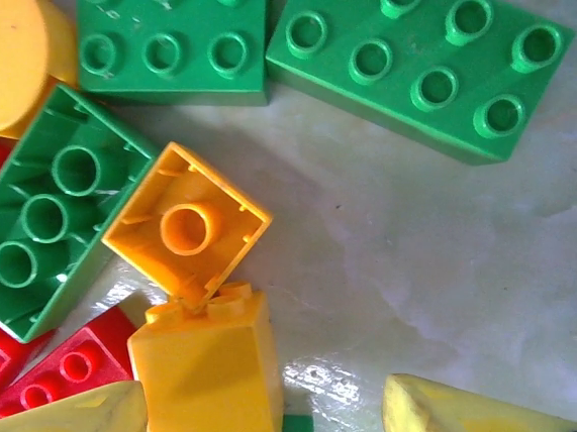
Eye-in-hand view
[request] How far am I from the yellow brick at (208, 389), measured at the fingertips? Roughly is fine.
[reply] Roughly 15 millimeters
